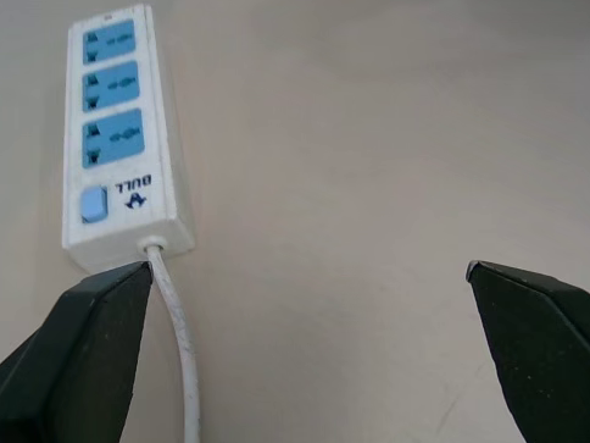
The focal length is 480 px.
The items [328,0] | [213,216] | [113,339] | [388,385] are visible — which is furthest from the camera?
[328,0]

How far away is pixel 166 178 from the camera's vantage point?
0.220 m

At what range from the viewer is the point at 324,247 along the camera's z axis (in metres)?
0.234

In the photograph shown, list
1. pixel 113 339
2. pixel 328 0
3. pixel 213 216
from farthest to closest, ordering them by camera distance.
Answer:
pixel 328 0 → pixel 213 216 → pixel 113 339

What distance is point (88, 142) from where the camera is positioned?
23.7cm

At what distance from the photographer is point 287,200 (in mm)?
251

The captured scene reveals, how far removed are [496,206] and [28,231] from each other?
0.248 m

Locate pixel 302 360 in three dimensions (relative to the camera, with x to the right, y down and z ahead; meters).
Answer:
(0.003, 0.060, 0.206)

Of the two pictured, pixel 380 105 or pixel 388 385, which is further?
pixel 380 105

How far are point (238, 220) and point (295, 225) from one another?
30 mm

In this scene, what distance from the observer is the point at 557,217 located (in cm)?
23.1

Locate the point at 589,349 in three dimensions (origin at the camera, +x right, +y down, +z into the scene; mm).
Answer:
(41, 18, 68)

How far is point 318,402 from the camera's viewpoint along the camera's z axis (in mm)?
197

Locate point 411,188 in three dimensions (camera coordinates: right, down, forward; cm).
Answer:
(5.8, -1.6, 24.7)

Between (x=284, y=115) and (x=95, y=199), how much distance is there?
120 mm

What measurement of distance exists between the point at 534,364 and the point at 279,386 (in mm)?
136

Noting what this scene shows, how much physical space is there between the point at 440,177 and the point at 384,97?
0.206ft

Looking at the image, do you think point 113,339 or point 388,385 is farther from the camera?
point 388,385

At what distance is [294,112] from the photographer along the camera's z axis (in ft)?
0.927

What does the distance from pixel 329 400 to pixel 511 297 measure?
4.93 inches

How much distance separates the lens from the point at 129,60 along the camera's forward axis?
0.870 ft

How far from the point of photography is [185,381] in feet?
0.644

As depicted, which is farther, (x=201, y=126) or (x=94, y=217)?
(x=201, y=126)
